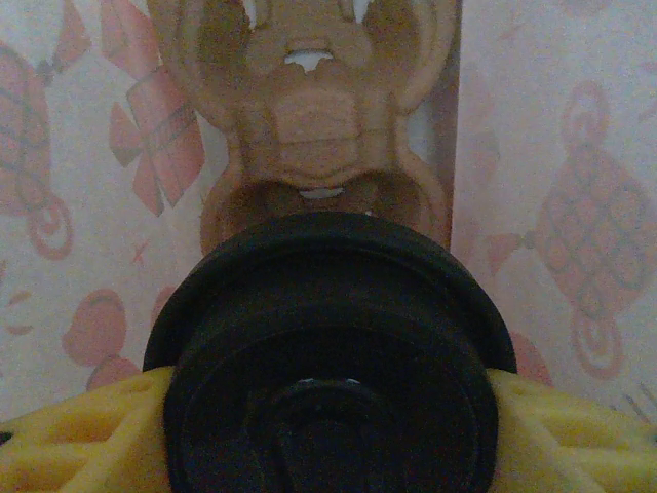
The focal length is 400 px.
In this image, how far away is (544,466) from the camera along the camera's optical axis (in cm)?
6.5

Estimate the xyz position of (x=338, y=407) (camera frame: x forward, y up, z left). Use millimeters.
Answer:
(73, -29, -2)

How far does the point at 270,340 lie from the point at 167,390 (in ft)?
0.088

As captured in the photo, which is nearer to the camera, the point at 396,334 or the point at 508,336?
the point at 396,334

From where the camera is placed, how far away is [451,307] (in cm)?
8.6

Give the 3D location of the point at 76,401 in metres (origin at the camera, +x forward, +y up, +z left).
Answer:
(0.074, -0.029, 0.046)

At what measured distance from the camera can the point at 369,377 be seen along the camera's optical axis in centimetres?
7.3

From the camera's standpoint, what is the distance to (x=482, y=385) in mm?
74

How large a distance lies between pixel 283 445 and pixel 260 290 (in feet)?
0.097

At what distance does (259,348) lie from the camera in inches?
2.77

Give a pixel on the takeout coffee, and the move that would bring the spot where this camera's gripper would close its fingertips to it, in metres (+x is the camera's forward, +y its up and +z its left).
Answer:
(329, 339), offset (-0.024, 0.017, 0.001)

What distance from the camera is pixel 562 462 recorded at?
0.060 metres

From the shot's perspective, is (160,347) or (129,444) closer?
(129,444)

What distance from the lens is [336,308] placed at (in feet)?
0.223

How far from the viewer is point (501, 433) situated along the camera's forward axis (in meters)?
0.080

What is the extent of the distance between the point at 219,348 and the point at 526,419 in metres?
0.055

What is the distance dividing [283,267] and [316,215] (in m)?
0.014
